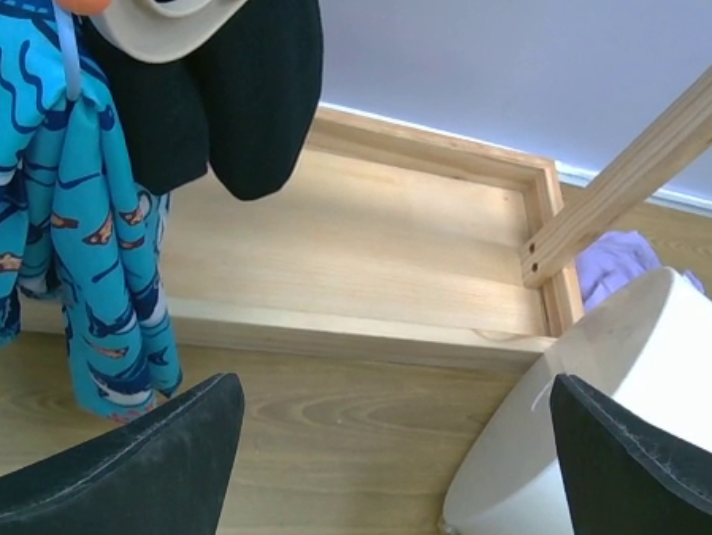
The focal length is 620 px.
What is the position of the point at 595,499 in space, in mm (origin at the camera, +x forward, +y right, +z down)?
(108, 44, 43)

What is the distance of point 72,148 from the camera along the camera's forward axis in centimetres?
19.1

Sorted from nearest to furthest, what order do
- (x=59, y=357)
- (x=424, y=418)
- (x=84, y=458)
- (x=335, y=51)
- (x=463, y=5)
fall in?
(x=84, y=458)
(x=59, y=357)
(x=424, y=418)
(x=463, y=5)
(x=335, y=51)

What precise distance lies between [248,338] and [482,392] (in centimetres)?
22.3

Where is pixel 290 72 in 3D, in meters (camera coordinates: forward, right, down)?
(0.283, -0.028, -0.085)

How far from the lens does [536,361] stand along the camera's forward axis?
0.547 metres

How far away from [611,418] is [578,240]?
492 millimetres

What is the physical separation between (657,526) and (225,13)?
19.4 cm

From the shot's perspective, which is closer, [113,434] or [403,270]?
[113,434]

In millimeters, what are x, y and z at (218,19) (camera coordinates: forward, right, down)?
(209, -43, -79)

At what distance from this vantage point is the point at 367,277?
0.591 m

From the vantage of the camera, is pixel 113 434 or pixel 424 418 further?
pixel 424 418

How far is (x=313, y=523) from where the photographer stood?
47.3cm

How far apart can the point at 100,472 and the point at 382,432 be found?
453 millimetres

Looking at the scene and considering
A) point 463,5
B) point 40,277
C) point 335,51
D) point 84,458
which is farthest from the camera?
point 335,51

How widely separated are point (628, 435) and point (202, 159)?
18.0cm

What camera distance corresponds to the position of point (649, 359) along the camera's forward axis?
1.070 ft

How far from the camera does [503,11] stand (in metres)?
0.591

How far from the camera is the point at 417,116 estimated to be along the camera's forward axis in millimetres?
707

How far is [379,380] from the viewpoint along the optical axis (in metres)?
0.548

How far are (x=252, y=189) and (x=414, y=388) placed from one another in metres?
0.294

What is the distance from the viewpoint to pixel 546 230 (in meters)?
0.620
